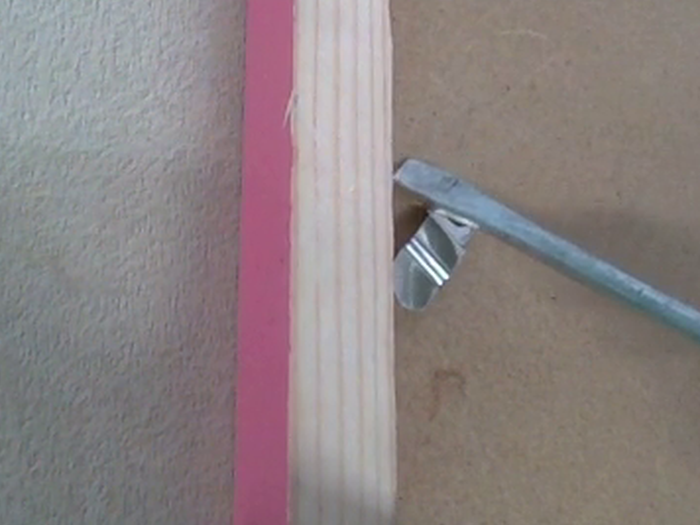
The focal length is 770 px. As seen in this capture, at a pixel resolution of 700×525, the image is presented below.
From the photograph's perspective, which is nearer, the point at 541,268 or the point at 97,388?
the point at 97,388

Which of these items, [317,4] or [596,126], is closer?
[317,4]

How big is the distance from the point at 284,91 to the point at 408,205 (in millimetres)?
26

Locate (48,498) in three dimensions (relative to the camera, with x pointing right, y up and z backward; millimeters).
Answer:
(-37, -29, -90)

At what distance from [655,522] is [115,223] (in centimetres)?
9.4

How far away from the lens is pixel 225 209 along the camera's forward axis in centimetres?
10.8

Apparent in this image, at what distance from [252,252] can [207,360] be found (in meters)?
0.016

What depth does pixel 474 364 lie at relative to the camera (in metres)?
0.111

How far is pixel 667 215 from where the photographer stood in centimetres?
13.1

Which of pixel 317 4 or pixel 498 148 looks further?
pixel 498 148

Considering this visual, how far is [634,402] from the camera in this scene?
0.122 metres

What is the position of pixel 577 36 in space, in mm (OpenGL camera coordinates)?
(37, 37, -130)

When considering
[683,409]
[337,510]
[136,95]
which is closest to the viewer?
[337,510]

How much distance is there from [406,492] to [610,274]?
0.048m

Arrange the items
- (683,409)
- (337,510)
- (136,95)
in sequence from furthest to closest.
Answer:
(683,409), (136,95), (337,510)

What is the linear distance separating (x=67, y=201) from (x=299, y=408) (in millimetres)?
41

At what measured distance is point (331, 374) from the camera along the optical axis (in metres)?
0.088

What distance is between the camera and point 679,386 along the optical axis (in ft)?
0.415

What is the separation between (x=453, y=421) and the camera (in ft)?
0.353

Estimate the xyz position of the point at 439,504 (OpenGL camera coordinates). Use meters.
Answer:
(0.012, -0.033, -0.104)

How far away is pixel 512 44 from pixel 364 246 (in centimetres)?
5.0

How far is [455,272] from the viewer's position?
0.367ft

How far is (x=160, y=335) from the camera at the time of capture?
100 mm
